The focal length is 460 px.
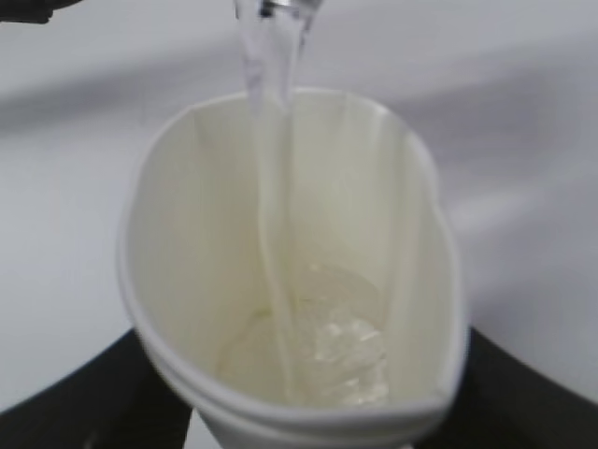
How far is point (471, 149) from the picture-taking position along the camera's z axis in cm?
30.8

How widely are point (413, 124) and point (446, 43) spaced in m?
0.118

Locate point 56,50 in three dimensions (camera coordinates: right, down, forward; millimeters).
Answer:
(-262, -169, 495)

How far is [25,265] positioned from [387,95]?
0.914 ft

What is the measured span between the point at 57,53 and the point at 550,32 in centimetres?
48.0

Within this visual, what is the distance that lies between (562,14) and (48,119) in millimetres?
461

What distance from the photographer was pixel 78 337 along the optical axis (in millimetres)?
245

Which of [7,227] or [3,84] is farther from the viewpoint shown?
[3,84]

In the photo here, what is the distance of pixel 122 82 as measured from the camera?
429 mm

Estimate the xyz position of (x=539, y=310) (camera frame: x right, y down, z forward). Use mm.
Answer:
(115, 50, 223)

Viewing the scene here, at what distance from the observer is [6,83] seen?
45.6 centimetres

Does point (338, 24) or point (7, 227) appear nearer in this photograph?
point (7, 227)

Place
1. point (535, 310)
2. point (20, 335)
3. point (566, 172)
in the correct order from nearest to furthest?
point (535, 310) < point (20, 335) < point (566, 172)

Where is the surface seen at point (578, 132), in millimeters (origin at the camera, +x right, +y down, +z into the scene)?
(183, -50, 305)

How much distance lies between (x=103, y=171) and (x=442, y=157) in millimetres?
242

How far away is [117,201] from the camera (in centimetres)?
31.5

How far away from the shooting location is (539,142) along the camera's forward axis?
0.996ft

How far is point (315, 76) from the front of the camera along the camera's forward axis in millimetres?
396

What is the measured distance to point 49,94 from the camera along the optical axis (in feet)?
1.407

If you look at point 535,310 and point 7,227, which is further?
point 7,227

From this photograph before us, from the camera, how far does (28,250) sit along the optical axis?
29.4 cm

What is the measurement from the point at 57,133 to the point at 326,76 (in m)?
0.230

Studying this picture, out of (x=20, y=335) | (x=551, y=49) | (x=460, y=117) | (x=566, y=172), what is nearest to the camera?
(x=20, y=335)
